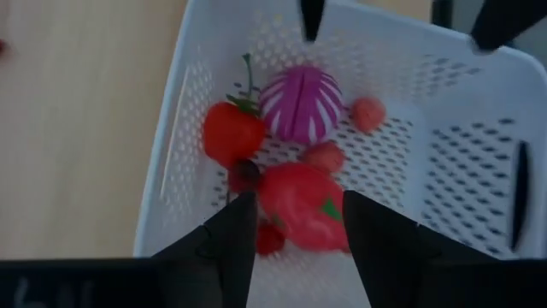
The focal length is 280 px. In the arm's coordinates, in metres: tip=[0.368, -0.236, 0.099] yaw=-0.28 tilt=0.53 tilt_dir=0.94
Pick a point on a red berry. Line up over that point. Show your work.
Red berry: pixel (270, 239)
Going straight down, the gripper lands at: (272, 202)
Error right in the image ≈ 0.002 m
Error up in the image ≈ -0.024 m
Image right, in the arm's axes = (cos(yaw), sin(yaw)) = (cos(-0.28), sin(-0.28)) = (0.961, -0.276)
Image up, in the arm's axes = (-sin(yaw), cos(yaw)) = (0.276, 0.961)
Move = error right · image right + error up · image up = 0.002 · (0.961, -0.276) + (-0.024) · (0.276, 0.961) = (-0.005, -0.024) m
Target = tip + move = (0.368, -0.236) + (-0.005, -0.024) = (0.363, -0.260) m
Length of the move = √((-0.005)² + (-0.024)²) = 0.025 m
Lined up before moving (within 0.02 m)? 0.025 ≥ 0.02, so no
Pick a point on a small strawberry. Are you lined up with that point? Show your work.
Small strawberry: pixel (244, 172)
Going straight down, the gripper lands at: (272, 202)
Error right in the image ≈ -0.017 m
Error up in the image ≈ 0.019 m
Image right, in the arm's axes = (cos(yaw), sin(yaw)) = (cos(-0.28), sin(-0.28)) = (0.961, -0.276)
Image up, in the arm's axes = (-sin(yaw), cos(yaw)) = (0.276, 0.961)
Move = error right · image right + error up · image up = -0.017 · (0.961, -0.276) + 0.019 · (0.276, 0.961) = (-0.011, 0.023) m
Target = tip + move = (0.368, -0.236) + (-0.011, 0.023) = (0.357, -0.213) m
Length of the move = √((-0.011)² + 0.023²) = 0.025 m
Lined up (within 0.02 m)? 0.025 ≥ 0.02, so no
